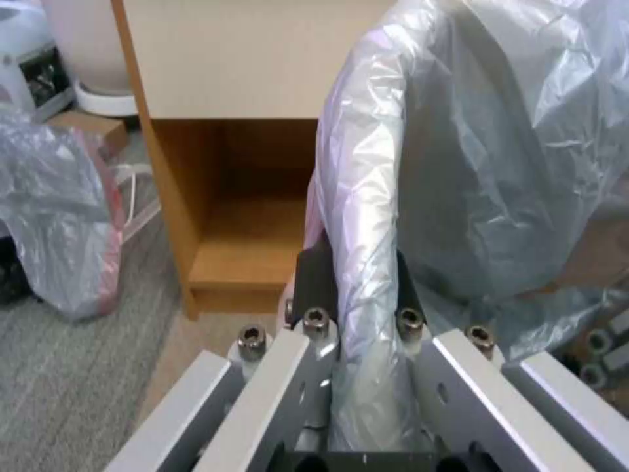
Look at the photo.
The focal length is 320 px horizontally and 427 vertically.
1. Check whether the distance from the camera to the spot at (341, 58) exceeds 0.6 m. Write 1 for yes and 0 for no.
0
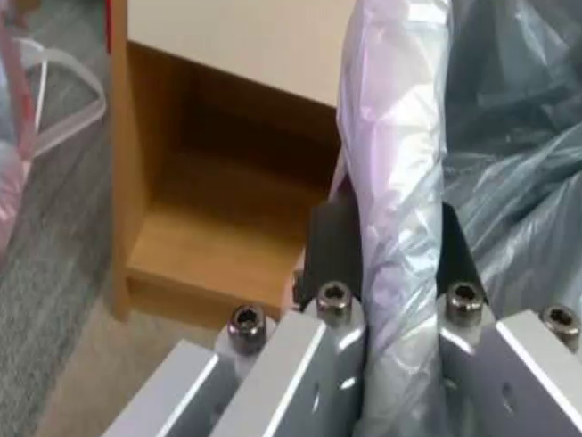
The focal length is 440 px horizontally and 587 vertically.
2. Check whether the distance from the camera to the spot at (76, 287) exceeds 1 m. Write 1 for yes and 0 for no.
0
